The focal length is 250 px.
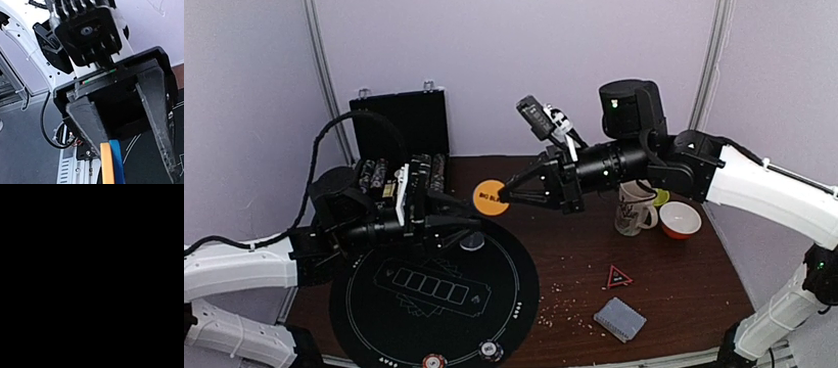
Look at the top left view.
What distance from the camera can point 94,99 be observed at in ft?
0.620

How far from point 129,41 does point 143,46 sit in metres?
0.046

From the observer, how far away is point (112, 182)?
8.6cm

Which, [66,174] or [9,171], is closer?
[66,174]

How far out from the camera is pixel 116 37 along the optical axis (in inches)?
6.01

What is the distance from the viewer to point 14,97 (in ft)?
2.905

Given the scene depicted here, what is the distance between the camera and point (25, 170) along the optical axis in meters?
0.605

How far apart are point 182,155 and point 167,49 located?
0.366 m

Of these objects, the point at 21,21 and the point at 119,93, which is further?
the point at 21,21

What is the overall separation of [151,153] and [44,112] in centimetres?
37.2

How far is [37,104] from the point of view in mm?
793

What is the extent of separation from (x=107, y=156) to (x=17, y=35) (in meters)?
0.441

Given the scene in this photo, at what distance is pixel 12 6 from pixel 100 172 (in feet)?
1.230

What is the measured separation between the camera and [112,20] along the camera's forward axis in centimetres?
13.9

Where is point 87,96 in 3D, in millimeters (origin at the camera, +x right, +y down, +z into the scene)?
(-4, 3, 186)

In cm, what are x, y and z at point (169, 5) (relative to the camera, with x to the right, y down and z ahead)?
(21.1, -23.7, 62.2)

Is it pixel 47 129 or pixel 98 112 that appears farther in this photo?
pixel 47 129

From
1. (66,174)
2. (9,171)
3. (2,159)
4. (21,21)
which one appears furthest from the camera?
(2,159)

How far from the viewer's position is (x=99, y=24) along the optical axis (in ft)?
0.455

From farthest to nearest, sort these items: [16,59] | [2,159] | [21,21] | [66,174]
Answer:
[16,59]
[2,159]
[66,174]
[21,21]

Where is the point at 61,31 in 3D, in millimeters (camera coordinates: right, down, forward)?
(-18, -34, 135)

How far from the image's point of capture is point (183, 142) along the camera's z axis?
0.485 metres

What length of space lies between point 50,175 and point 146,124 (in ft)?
1.371
